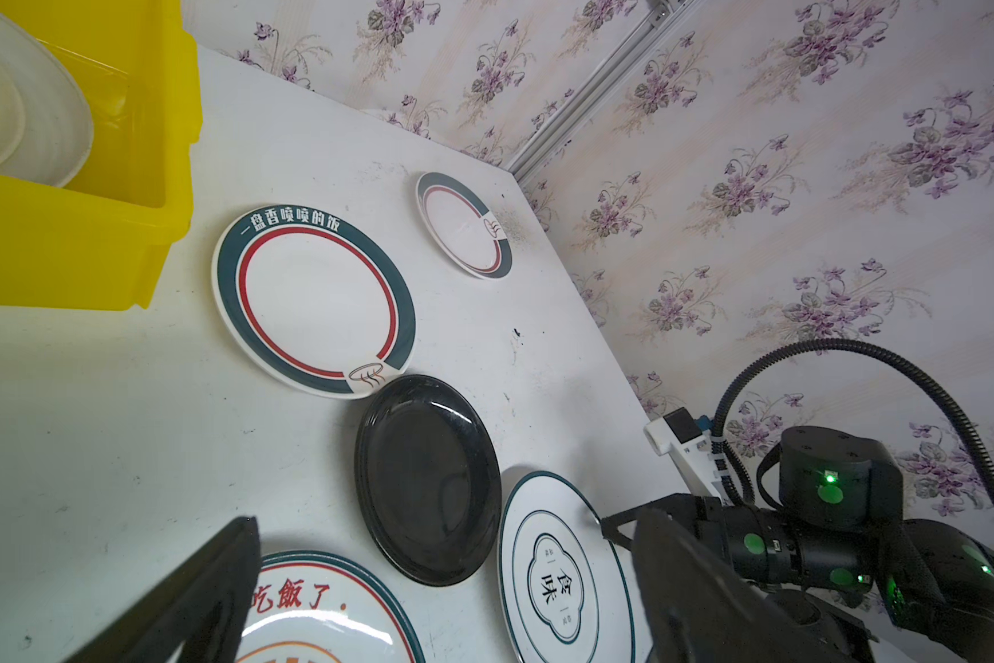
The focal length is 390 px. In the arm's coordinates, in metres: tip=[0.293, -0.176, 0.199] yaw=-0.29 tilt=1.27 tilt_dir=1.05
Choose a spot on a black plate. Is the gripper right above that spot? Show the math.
Black plate: at (425, 454)
Spot straight below the gripper: (236, 622)
Offset right in the picture ≈ 0.113 m
Offset up in the picture ≈ 0.112 m
Picture right, in the arm's axes = (cos(yaw), sin(yaw)) = (cos(-0.29), sin(-0.29)) = (0.958, -0.286)
Picture up, in the arm's axes = (-sin(yaw), cos(yaw)) = (0.286, 0.958)
Move = offset right × picture right + offset up × picture up = 0.113 × (0.958, -0.286) + 0.112 × (0.286, 0.958) = (0.140, 0.075) m
Target = tip + move = (0.293, -0.176) + (0.140, 0.075) = (0.433, -0.101) m
Length of the move = √(0.140² + 0.075²) = 0.159 m
Lined up (within 0.02 m)? 0.159 ≥ 0.02, so no
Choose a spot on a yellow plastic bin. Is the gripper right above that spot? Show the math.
Yellow plastic bin: at (8, 241)
Spot straight below the gripper: (236, 622)
Offset right in the picture ≈ -0.154 m
Offset up in the picture ≈ 0.115 m
Picture right, in the arm's axes = (cos(yaw), sin(yaw)) = (cos(-0.29), sin(-0.29)) = (0.958, -0.286)
Picture up, in the arm's axes = (-sin(yaw), cos(yaw)) = (0.286, 0.958)
Move = offset right × picture right + offset up × picture up = -0.154 × (0.958, -0.286) + 0.115 × (0.286, 0.958) = (-0.115, 0.154) m
Target = tip + move = (0.293, -0.176) + (-0.115, 0.154) = (0.178, -0.022) m
Length of the move = √((-0.115)² + 0.154²) = 0.192 m
Lined up (within 0.02 m)? 0.192 ≥ 0.02, so no
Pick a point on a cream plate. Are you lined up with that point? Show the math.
Cream plate: at (326, 614)
Spot straight below the gripper: (236, 622)
Offset right in the picture ≈ 0.047 m
Offset up in the picture ≈ 0.005 m
Picture right, in the arm's axes = (cos(yaw), sin(yaw)) = (cos(-0.29), sin(-0.29)) = (0.958, -0.286)
Picture up, in the arm's axes = (-sin(yaw), cos(yaw)) = (0.286, 0.958)
Move = offset right × picture right + offset up × picture up = 0.047 × (0.958, -0.286) + 0.005 × (0.286, 0.958) = (0.046, -0.009) m
Target = tip + move = (0.293, -0.176) + (0.046, -0.009) = (0.339, -0.185) m
Length of the move = √(0.046² + (-0.009)²) = 0.047 m
Lined up (within 0.02 m)? 0.047 ≥ 0.02, so no
